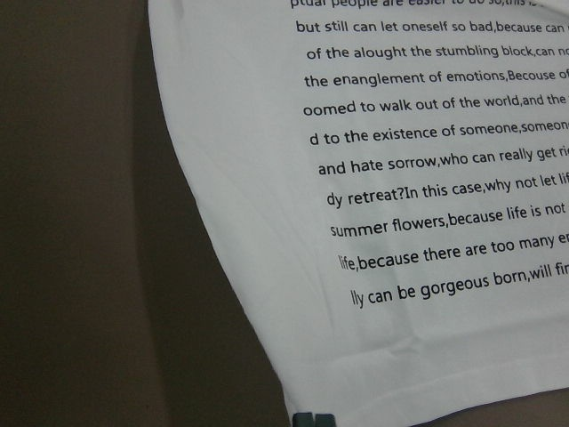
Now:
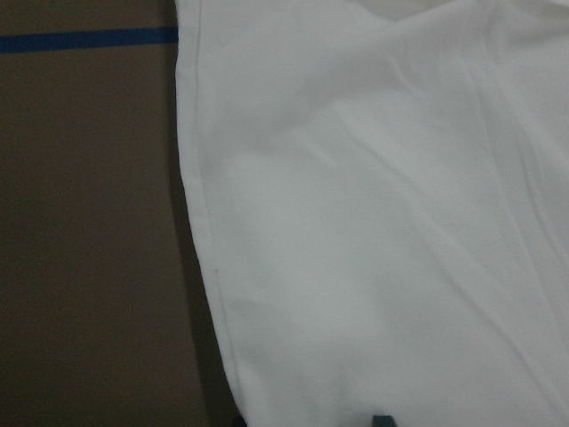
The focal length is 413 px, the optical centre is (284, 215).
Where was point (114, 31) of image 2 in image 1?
out of view
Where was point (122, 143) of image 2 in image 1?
out of view
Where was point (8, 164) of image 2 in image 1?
out of view
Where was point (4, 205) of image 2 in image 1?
out of view
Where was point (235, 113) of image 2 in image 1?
out of view
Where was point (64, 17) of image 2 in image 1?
out of view
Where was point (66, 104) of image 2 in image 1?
out of view
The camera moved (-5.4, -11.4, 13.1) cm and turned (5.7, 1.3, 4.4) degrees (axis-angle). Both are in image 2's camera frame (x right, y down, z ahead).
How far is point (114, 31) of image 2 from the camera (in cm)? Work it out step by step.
Same point in image 1: out of view, so can't triangulate
Estimated depth ≈ 20.3 cm
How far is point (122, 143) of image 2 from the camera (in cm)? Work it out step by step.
Same point in image 1: out of view, so can't triangulate
Estimated depth ≈ 18.4 cm
